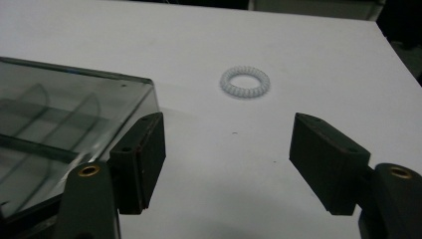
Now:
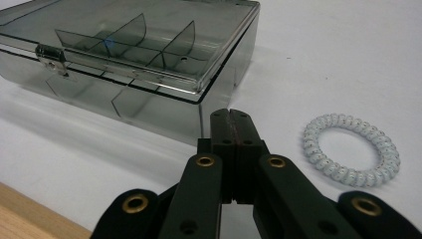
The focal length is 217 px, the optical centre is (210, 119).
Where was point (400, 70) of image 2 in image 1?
hidden
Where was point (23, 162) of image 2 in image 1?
out of view
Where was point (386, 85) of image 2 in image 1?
hidden
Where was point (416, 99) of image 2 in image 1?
hidden
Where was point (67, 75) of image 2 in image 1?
out of view
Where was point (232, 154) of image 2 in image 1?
on the gripper
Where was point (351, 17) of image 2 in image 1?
[302, 69]
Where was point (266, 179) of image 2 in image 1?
on the gripper
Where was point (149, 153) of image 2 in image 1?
out of view
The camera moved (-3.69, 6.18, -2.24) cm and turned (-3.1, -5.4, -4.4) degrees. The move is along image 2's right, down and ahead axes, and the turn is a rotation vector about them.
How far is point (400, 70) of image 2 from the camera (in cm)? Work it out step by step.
Same point in image 1: hidden, so can't triangulate
Depth by eye: about 18.9 cm
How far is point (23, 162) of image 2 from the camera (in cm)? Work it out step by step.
Same point in image 1: out of view, so can't triangulate
Depth by eye: about 13.4 cm
